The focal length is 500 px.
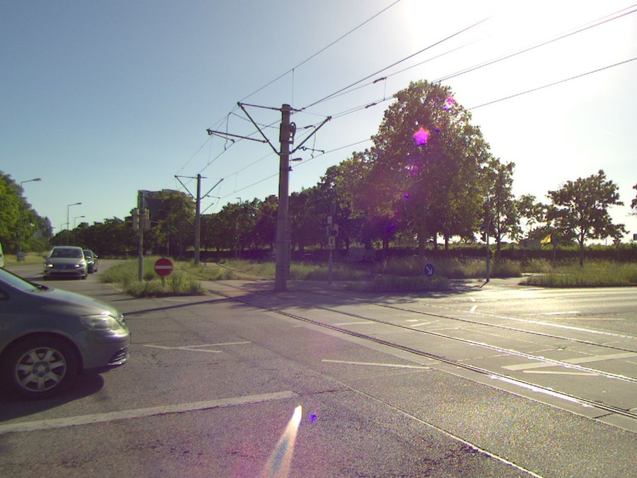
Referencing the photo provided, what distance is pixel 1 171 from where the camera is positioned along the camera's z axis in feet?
260

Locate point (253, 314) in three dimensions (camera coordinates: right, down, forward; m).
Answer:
(-1.45, 1.65, 11.62)

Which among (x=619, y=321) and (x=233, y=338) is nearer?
(x=233, y=338)

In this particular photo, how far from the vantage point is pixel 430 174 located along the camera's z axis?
31706mm

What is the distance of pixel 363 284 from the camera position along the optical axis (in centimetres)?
1976

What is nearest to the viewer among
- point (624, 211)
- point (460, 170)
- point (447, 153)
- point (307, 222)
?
point (447, 153)

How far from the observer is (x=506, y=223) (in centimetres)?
5354

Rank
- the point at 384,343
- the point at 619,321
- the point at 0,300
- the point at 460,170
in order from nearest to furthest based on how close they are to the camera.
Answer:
the point at 0,300, the point at 384,343, the point at 619,321, the point at 460,170

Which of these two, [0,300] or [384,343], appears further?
[384,343]

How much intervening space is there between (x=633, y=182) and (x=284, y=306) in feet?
158

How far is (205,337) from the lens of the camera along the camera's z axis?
28.7 feet

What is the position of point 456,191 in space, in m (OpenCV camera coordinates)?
(9.47, -3.13, 33.79)

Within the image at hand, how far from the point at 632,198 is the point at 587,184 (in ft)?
26.4

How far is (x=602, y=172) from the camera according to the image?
145 ft

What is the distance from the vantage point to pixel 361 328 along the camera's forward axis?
9528 millimetres

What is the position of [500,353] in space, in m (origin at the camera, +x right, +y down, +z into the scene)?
(2.75, 1.67, 7.30)

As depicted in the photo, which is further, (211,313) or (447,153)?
(447,153)

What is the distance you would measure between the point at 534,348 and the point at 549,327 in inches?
105

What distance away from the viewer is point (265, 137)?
19.1 metres

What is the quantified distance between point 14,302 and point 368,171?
2875cm

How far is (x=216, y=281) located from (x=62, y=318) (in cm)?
1648

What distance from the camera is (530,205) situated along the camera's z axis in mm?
50657

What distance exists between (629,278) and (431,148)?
46.2ft
